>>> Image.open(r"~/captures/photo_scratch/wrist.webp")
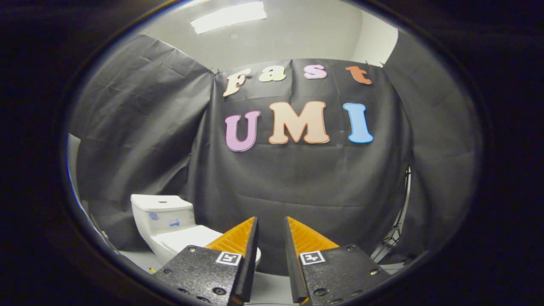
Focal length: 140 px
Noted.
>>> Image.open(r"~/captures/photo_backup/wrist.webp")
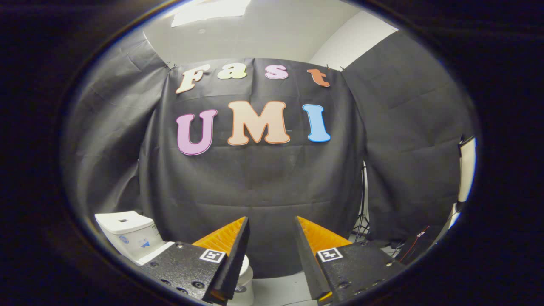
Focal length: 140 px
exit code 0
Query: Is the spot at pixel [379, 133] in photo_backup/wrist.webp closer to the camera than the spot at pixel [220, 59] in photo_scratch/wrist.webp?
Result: yes
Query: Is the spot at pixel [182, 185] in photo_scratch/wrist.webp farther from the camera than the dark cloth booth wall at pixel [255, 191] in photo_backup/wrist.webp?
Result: yes
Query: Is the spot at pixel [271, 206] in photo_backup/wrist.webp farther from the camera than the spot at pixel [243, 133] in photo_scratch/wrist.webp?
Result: no
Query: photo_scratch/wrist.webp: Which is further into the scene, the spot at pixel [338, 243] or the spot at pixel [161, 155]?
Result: the spot at pixel [161, 155]
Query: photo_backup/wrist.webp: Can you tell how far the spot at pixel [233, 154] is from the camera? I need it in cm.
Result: 65.4cm
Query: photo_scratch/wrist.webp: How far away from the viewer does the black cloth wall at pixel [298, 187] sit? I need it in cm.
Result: 67.4cm
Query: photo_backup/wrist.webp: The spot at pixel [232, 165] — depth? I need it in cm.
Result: 64.6cm
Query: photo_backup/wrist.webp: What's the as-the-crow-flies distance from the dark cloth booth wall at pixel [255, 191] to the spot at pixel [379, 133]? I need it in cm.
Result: 87.0cm
